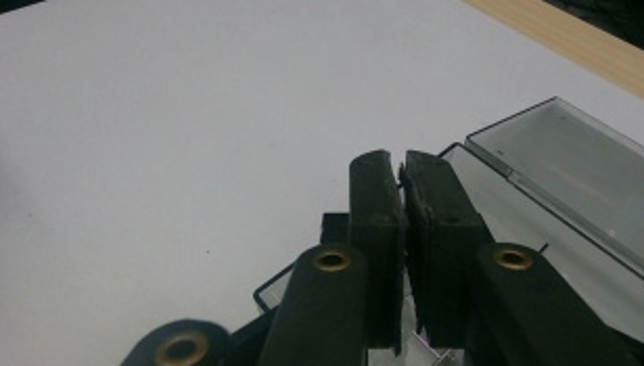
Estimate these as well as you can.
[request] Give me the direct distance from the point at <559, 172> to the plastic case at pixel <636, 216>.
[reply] approx 4.7 cm
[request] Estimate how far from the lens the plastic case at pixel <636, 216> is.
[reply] Approximately 24.3 cm.
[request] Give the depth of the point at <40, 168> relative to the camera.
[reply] The depth is 27.6 cm.
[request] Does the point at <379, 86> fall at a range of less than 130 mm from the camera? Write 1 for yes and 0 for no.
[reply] 0
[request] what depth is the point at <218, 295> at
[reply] Its depth is about 22.2 cm.
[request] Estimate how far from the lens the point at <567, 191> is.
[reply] 25.4 cm or so.
